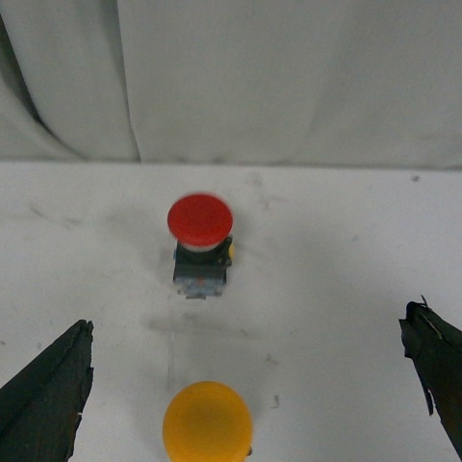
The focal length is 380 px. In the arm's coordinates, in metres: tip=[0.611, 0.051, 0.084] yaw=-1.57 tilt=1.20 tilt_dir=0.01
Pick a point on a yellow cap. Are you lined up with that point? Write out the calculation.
Yellow cap: pixel (207, 419)
Going straight down, the gripper lands at: (219, 406)
Offset right in the image ≈ -0.005 m
Offset up in the image ≈ -0.005 m
Image right, in the arm's axes = (cos(yaw), sin(yaw)) = (cos(-1.57), sin(-1.57)) = (0.001, -1.000)
Image up, in the arm's axes = (-sin(yaw), cos(yaw)) = (1.000, 0.001)
Move = offset right * image right + offset up * image up = -0.005 * (0.001, -1.000) + (-0.005) * (1.000, 0.001) = (-0.005, 0.005) m
New position = tip + move = (0.611, 0.051) + (-0.005, 0.005) = (0.606, 0.056) m
Length of the move = sqrt((-0.005)^2 + 0.005^2) = 0.007 m
Lined up (within 0.02 m)? 0.007 < 0.02, so yes
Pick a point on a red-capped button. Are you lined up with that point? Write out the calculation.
Red-capped button: pixel (198, 217)
Going straight down, the gripper lands at: (219, 406)
Offset right in the image ≈ -0.011 m
Offset up in the image ≈ 0.102 m
Image right, in the arm's axes = (cos(yaw), sin(yaw)) = (cos(-1.57), sin(-1.57)) = (0.001, -1.000)
Image up, in the arm's axes = (-sin(yaw), cos(yaw)) = (1.000, 0.001)
Move = offset right * image right + offset up * image up = -0.011 * (0.001, -1.000) + 0.102 * (1.000, 0.001) = (0.102, 0.011) m
New position = tip + move = (0.611, 0.051) + (0.102, 0.011) = (0.713, 0.062) m
Length of the move = sqrt(0.102^2 + 0.011^2) = 0.103 m
Lined up (within 0.02 m)? 0.103 >= 0.02, so no
